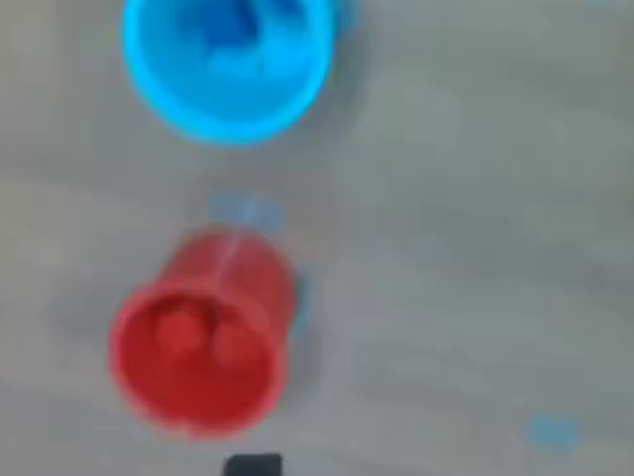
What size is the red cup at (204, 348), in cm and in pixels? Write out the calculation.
True size ≈ 10.9 cm
Endpoints: (143, 410), (288, 265)
Apparent size = √((288 − 143)² + (410 − 265)²) = 205 px
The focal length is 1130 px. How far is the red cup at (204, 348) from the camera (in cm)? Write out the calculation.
Depth = focal length × true size ÷ apparent size = 1130 × 10.9 ÷ 205 = 60.1 cm
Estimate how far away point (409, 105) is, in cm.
60.8
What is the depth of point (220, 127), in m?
0.547
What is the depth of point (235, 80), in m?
0.596
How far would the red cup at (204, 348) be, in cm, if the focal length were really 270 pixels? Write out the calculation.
Depth = focal length × true size ÷ apparent size = 270 × 10.9 ÷ 205 = 14.4 cm
